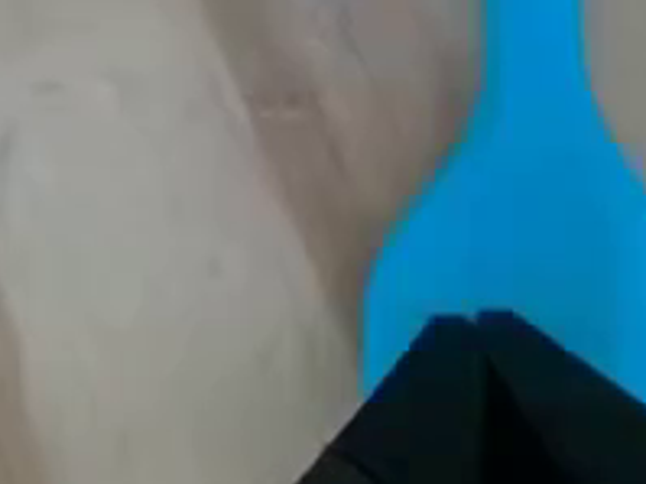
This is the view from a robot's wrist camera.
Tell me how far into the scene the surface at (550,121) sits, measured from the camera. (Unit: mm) 109 mm
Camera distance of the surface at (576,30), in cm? 10.9 cm
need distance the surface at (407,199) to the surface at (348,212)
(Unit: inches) 0.3 in
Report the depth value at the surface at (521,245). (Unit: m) 0.109 m
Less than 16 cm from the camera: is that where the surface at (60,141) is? yes
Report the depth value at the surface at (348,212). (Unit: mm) 118 mm
